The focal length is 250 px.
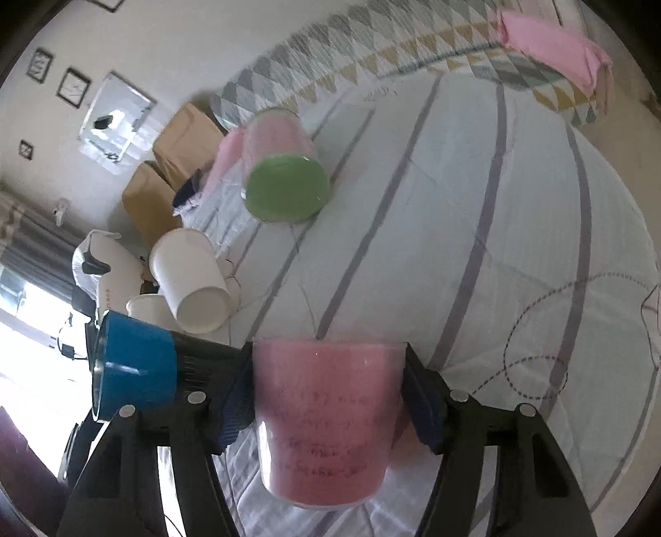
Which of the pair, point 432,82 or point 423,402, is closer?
point 423,402

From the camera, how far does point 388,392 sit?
0.272ft

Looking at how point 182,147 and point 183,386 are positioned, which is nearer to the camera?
point 183,386

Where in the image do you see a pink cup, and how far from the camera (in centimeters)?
(326, 426), 7.3 centimeters

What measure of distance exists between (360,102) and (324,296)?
221 millimetres

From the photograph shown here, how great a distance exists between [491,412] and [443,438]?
0.072 feet

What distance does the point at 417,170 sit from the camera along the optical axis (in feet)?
0.50

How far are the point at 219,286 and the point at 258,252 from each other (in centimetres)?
4.9

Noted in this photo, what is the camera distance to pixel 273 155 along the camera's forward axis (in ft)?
0.49

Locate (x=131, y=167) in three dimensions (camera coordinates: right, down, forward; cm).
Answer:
(-134.0, -80.2, 124.5)

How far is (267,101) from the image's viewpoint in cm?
93.2

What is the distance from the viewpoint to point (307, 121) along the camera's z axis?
273mm

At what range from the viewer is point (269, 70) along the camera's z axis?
0.82 m

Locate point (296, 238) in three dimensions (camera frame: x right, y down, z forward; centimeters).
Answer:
(-2.3, -3.4, 19.4)

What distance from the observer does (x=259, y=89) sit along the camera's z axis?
2.906ft

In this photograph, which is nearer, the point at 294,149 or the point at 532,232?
the point at 532,232

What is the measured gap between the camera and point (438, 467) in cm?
8.2

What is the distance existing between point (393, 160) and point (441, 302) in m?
0.11
